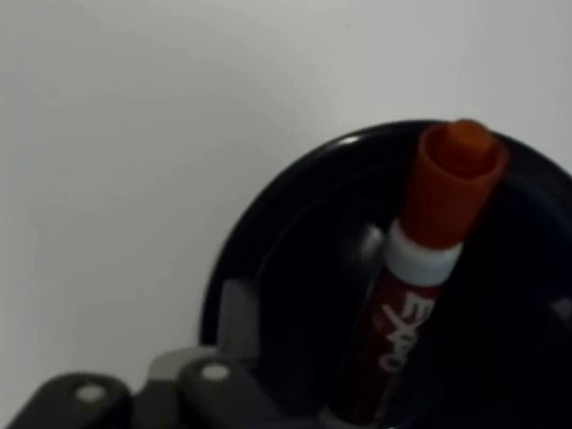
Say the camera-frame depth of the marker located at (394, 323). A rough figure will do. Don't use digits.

twenty centimetres

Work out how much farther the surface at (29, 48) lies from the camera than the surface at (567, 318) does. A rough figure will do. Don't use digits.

eleven centimetres

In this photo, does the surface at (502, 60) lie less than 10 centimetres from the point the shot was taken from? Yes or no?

no

